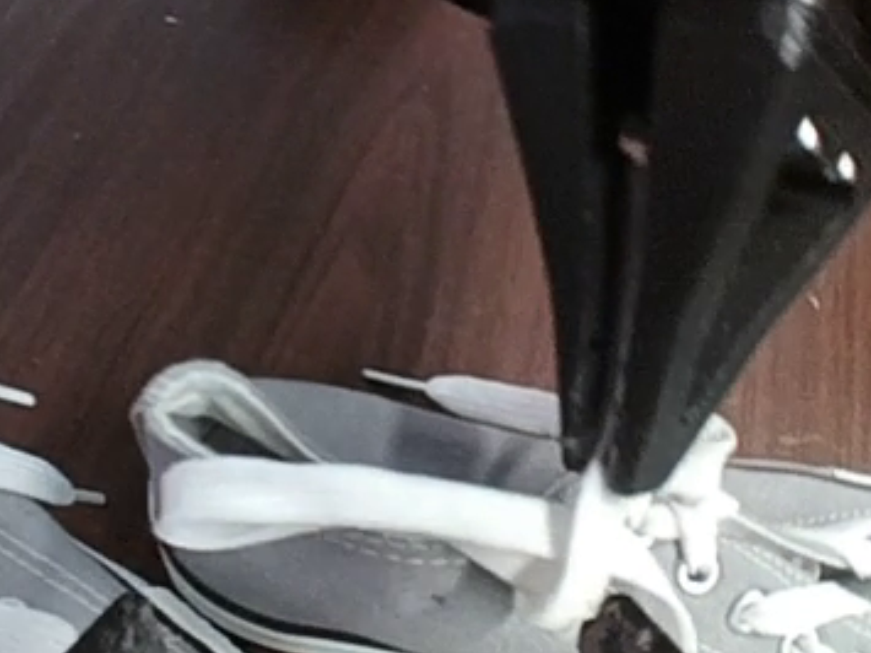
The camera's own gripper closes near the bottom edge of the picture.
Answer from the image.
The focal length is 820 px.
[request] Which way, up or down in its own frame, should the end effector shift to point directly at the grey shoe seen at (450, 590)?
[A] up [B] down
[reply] [B]
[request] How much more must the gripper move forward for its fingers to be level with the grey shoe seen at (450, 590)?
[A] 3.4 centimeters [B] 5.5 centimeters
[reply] [A]
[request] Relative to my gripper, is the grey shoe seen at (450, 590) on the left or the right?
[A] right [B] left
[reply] [A]
